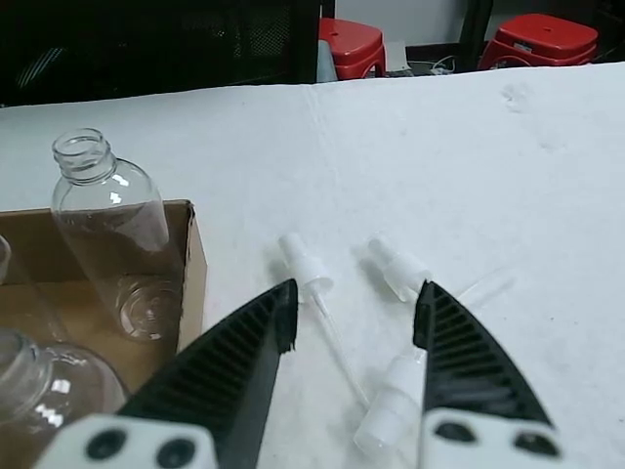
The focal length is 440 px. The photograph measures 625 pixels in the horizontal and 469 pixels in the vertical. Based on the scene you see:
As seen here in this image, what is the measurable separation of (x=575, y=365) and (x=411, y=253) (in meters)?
0.109

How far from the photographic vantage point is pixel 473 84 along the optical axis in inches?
18.53

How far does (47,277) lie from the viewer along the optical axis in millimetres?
262

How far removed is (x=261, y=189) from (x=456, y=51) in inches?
77.39

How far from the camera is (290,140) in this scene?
1.268 ft

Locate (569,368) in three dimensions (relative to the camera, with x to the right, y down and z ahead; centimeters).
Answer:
(13.2, 7.1, 23.3)

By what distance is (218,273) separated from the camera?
27.2cm

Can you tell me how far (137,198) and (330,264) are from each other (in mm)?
129

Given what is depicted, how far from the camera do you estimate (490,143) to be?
0.391m

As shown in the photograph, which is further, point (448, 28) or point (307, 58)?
point (448, 28)

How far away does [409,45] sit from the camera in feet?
6.631

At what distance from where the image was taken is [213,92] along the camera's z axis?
44.5 centimetres

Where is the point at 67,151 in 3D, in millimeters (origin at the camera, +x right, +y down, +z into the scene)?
(-97, -32, 170)

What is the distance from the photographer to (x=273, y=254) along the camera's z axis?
285 millimetres

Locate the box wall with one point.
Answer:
(190,274)

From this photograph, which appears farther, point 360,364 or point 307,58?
point 307,58

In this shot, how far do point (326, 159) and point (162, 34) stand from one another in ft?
1.126

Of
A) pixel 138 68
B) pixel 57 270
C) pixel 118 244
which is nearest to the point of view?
pixel 118 244
